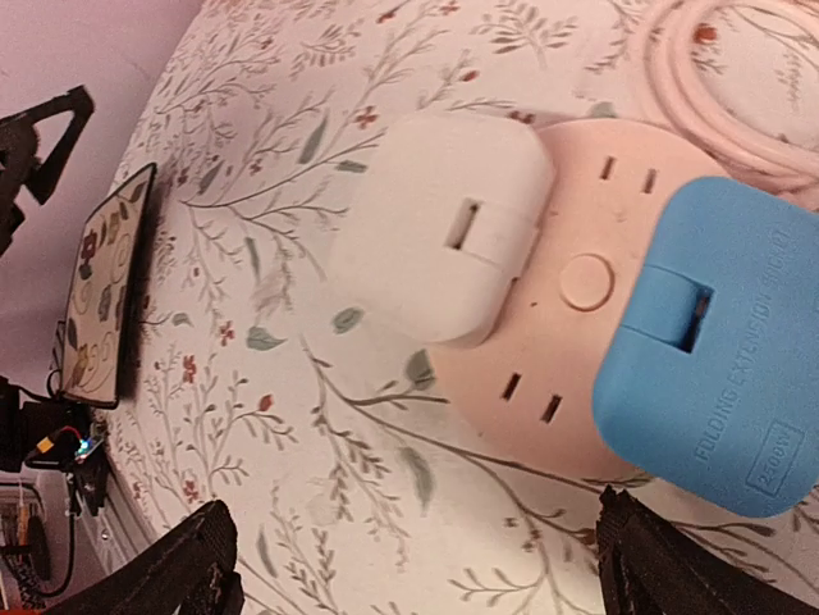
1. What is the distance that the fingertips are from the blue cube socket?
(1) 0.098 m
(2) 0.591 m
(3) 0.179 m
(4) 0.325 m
(1)
